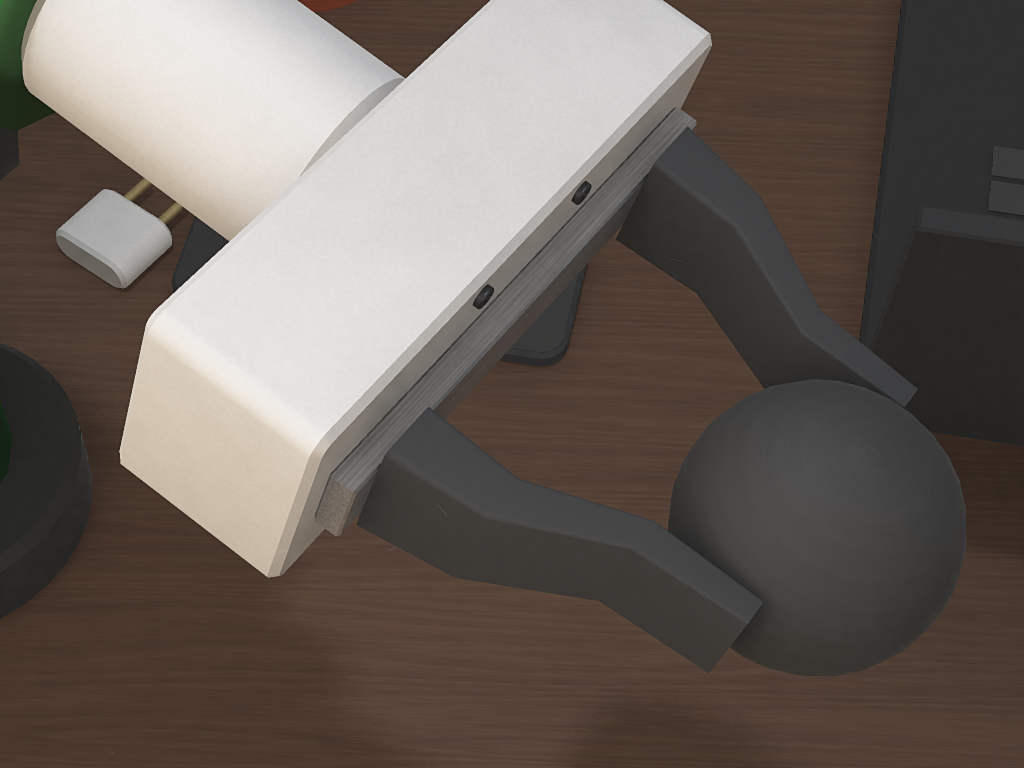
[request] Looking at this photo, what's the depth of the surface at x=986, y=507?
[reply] approx. 0.815 m
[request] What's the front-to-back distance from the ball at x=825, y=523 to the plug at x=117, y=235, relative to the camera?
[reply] approx. 0.477 m
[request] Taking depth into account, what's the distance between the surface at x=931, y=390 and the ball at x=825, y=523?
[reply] approx. 0.403 m
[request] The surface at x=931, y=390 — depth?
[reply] approx. 0.782 m
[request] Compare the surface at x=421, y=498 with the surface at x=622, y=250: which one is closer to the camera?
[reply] the surface at x=421, y=498
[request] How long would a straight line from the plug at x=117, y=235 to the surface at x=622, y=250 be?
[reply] approx. 0.203 m
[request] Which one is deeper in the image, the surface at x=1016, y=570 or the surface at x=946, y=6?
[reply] the surface at x=946, y=6
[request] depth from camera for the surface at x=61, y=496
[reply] approx. 0.777 m
